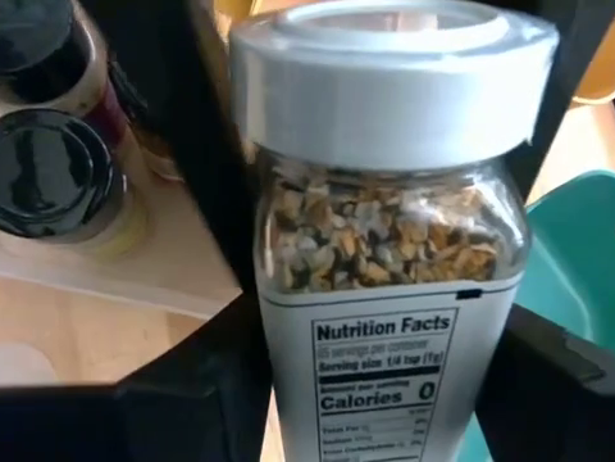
Of the white nutrition label seen at x=379, y=372 and the grey lid seen at x=392, y=58, the one nearer the lens is the grey lid.
The range from the camera to the spot at pixel x=131, y=229 is 0.20 m.
The Euclidean distance from the grey lid seen at x=392, y=58 to the white nutrition label seen at x=379, y=372 measures 0.05 m.
As for the spot at pixel x=390, y=27 and the spot at pixel x=78, y=46, the farther away is the spot at pixel x=78, y=46.
Of the spot at pixel x=42, y=146 and the spot at pixel x=550, y=350, the one farther from the camera is the spot at pixel x=42, y=146.
As far as I can tell, the spot at pixel x=499, y=288 is 0.06 m from the camera.
In this image, the depth of the spot at pixel x=372, y=261 is roughly 0.06 m.
